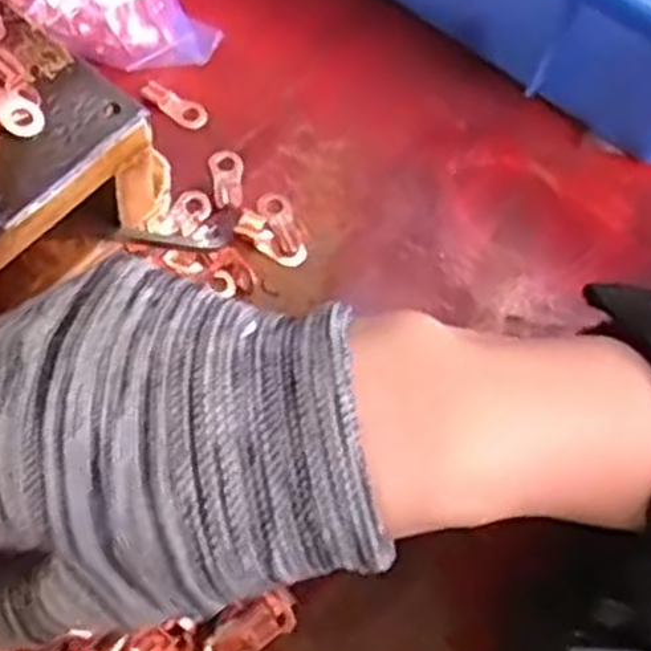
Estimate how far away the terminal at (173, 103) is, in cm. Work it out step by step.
Opposite edges: (139, 90), (207, 123)
Actual size: about 2.7 cm
Apparent size = sqrt((207 - 139)^2 + (123 - 90)^2) = 76 px
Focal length: about 990 px
Distance from the camera = focal length * actual size / apparent size = 990 * 2.7 / 76 = 35.2 cm
